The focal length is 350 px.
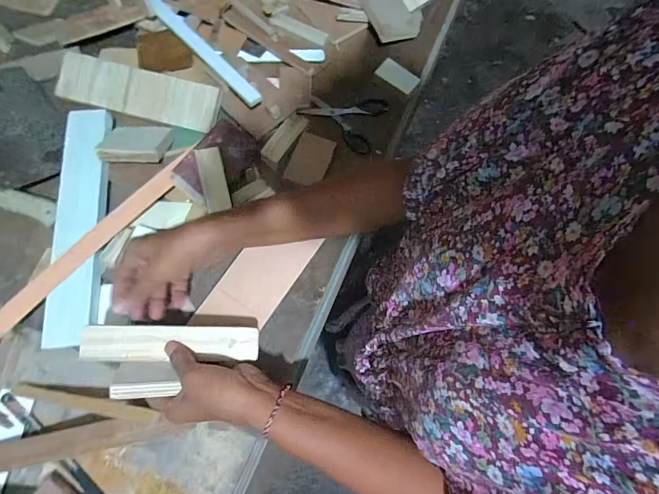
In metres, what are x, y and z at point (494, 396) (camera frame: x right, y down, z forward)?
(0.101, 0.092, 0.217)

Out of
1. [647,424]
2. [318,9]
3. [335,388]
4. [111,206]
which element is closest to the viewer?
[647,424]

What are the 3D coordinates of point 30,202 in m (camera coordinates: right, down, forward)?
(-0.382, -0.057, 0.454)

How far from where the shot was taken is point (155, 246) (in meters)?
0.330

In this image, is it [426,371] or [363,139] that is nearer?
[426,371]

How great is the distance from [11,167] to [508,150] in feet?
1.920

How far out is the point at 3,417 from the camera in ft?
1.436

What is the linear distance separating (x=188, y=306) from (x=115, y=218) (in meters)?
0.143

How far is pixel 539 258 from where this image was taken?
21.6cm

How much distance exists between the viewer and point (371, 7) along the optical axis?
0.573 meters

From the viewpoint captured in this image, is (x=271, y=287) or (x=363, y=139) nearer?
(x=271, y=287)

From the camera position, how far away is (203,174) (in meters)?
0.437

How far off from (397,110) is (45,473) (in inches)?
26.23

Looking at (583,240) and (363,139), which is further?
(363,139)

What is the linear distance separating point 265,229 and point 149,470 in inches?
13.57

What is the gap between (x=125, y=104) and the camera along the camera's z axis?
20.16 inches

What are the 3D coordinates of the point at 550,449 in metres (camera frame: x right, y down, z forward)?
(0.117, 0.107, 0.188)

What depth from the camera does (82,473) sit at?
436 mm

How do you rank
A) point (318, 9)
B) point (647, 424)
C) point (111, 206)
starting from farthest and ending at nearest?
1. point (318, 9)
2. point (111, 206)
3. point (647, 424)

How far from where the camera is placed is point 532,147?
24.0 cm

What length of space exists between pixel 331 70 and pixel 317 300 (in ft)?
1.202

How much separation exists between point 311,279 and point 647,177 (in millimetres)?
352

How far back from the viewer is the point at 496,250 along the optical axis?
247mm
